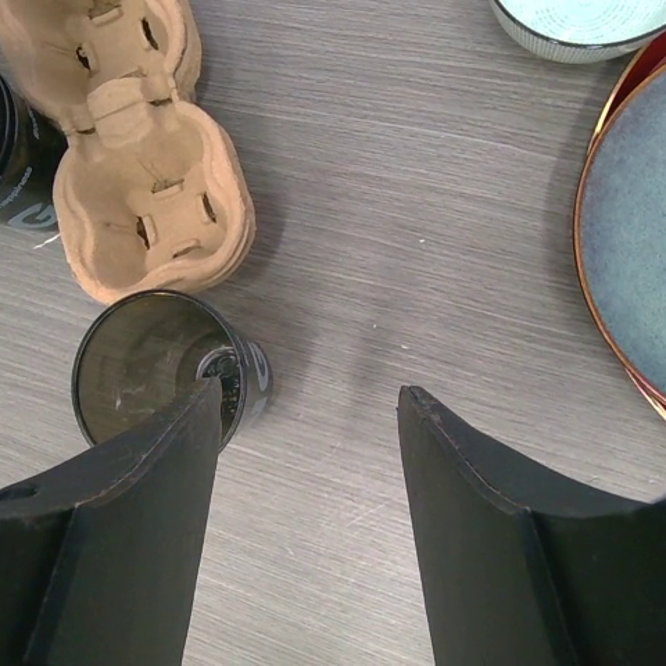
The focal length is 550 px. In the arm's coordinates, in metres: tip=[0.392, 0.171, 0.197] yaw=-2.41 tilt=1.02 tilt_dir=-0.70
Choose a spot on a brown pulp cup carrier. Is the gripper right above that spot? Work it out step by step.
Brown pulp cup carrier: at (153, 201)
Going straight down, the gripper lands at: (376, 400)
Gap right in the picture: about -0.136 m
Gap up in the picture: about 0.123 m
Picture right, in the arm's axes = (cos(yaw), sin(yaw)) = (cos(-2.41), sin(-2.41)) = (-0.744, -0.668)
Picture up, in the arm's axes = (-sin(yaw), cos(yaw)) = (0.668, -0.744)
Move = gap right * picture right + gap up * picture up = -0.136 * (-0.744, -0.668) + 0.123 * (0.668, -0.744) = (0.183, -0.001) m
New position = tip + move = (0.392, 0.171) + (0.183, -0.001) = (0.575, 0.170) m
Distance to move = sqrt(0.183^2 + (-0.001)^2) = 0.183 m
Lined up (within 0.02 m)? 0.183 >= 0.02, so no
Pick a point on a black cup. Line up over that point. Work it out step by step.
Black cup: at (158, 340)
Going straight down, the gripper lands at: (376, 400)
Gap right in the picture: about -0.117 m
Gap up in the picture: about 0.033 m
Picture right, in the arm's axes = (cos(yaw), sin(yaw)) = (cos(-2.41), sin(-2.41)) = (-0.744, -0.668)
Picture up, in the arm's axes = (-sin(yaw), cos(yaw)) = (0.668, -0.744)
Move = gap right * picture right + gap up * picture up = -0.117 * (-0.744, -0.668) + 0.033 * (0.668, -0.744) = (0.109, 0.054) m
New position = tip + move = (0.392, 0.171) + (0.109, 0.054) = (0.501, 0.225) m
Distance to move = sqrt(0.109^2 + 0.054^2) = 0.122 m
Lined up to begin with (within 0.02 m)? 0.122 >= 0.02, so no
